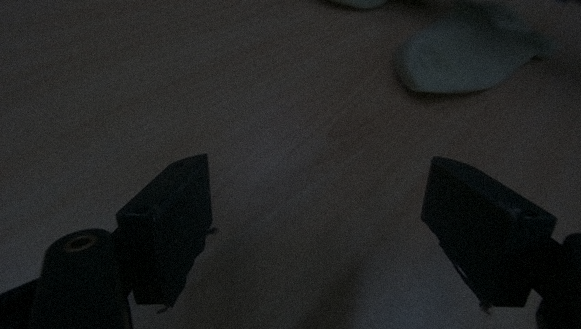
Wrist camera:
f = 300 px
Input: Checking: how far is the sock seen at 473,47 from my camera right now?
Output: 23 centimetres
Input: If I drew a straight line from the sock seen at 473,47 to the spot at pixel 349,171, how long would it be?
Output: 17 centimetres
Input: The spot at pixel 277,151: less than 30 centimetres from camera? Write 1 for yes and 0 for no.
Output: 1
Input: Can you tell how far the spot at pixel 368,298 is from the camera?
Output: 11 centimetres
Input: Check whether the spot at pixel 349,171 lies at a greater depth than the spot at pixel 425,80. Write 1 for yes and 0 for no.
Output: 0
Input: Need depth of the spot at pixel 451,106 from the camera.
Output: 19 centimetres
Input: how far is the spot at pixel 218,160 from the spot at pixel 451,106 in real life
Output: 15 centimetres
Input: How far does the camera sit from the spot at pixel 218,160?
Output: 14 centimetres
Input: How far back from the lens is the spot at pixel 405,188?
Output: 15 centimetres
